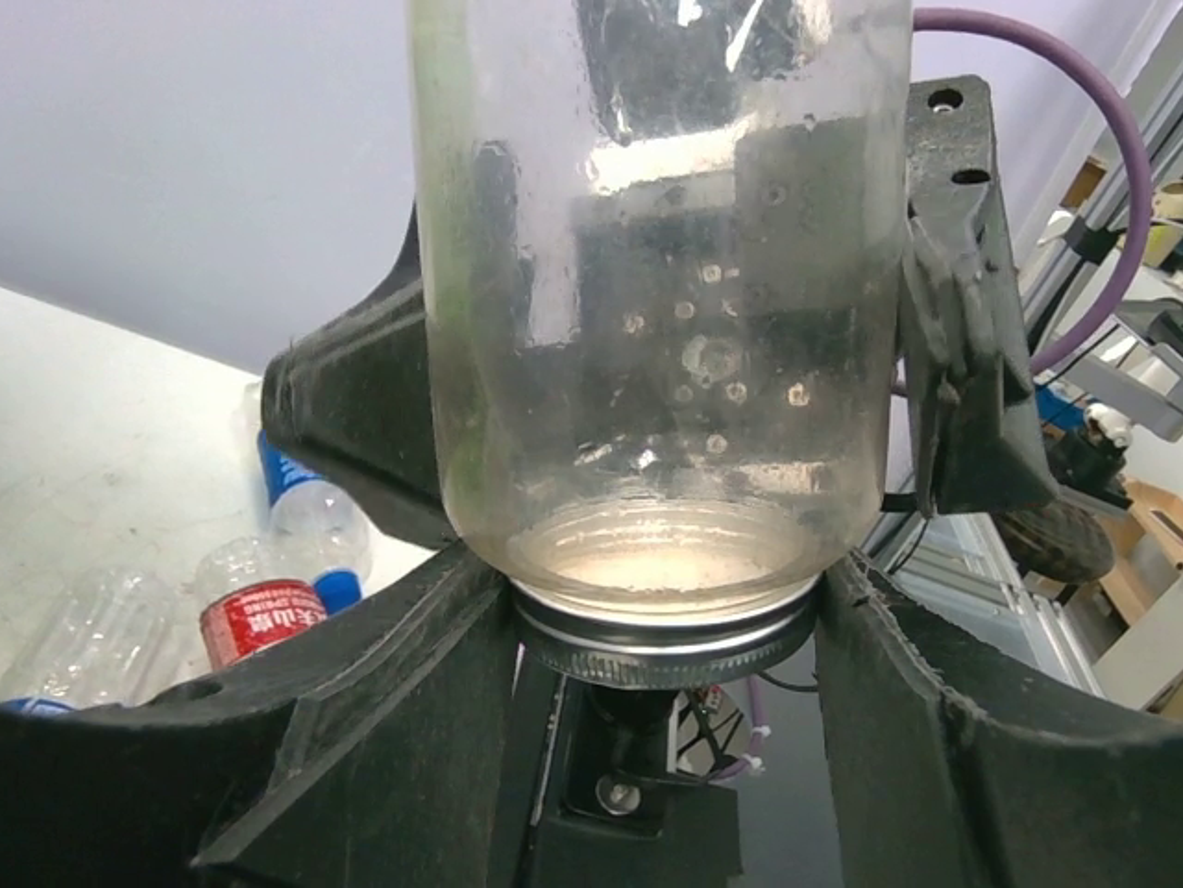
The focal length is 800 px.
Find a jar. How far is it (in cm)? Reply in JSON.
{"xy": [664, 156], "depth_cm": 8.6}
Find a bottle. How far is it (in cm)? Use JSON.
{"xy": [93, 661], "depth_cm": 46.5}
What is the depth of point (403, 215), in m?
0.70
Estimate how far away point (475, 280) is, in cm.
9.5
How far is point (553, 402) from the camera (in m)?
0.10
